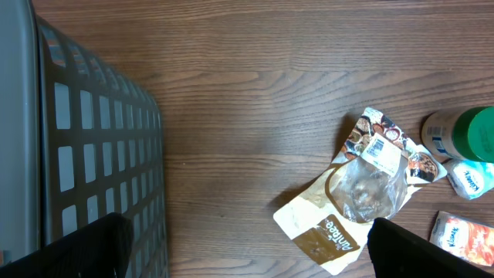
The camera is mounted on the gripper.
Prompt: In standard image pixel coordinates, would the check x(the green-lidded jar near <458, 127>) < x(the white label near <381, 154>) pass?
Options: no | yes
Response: no

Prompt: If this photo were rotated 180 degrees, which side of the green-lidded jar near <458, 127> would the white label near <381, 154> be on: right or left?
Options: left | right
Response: right

